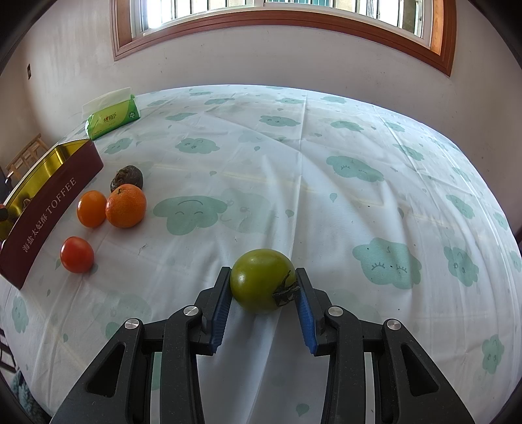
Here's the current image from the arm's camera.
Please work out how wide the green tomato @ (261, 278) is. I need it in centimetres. 2.8 cm
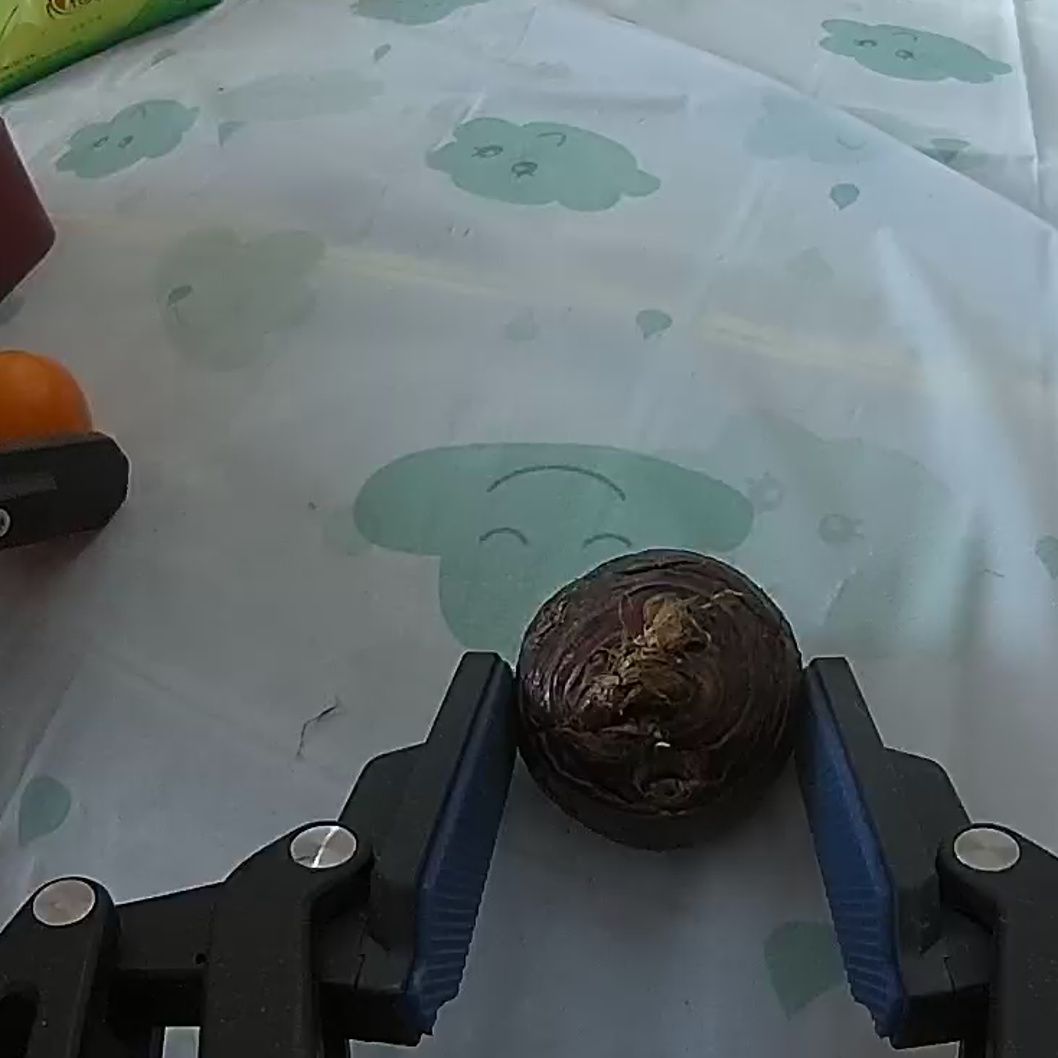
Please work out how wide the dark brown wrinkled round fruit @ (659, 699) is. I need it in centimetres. 3.7 cm
